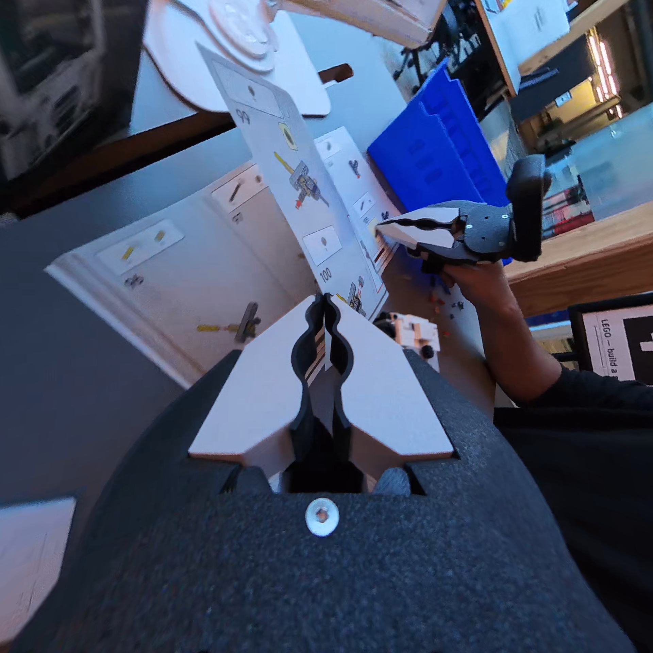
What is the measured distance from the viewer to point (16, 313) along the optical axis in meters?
0.14

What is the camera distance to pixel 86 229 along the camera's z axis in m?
0.17

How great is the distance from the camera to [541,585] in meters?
0.04

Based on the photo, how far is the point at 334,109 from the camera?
0.38 m

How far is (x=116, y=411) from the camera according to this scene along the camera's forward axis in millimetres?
157

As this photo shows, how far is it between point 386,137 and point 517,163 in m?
0.19

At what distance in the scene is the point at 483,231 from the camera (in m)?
0.33

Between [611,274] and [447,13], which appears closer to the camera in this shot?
[611,274]

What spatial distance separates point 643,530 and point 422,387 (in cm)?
46.1

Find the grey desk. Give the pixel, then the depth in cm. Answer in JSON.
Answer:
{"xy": [63, 353], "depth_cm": 14.8}

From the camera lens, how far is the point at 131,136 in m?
0.20

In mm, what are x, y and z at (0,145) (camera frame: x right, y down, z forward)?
(-139, -77, 117)

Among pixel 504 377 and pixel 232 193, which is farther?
pixel 504 377

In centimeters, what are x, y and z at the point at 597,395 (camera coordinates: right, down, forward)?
(42.5, 10.8, 43.0)

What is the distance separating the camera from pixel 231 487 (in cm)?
5.8

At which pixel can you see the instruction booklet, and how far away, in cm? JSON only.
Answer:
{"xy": [226, 282], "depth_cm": 21.5}

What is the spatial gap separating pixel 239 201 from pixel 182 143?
0.226 feet

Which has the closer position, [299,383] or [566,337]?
[299,383]

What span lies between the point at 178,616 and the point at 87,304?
0.18 meters

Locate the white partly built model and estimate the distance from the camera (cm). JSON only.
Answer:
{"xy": [413, 328], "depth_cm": 26.7}
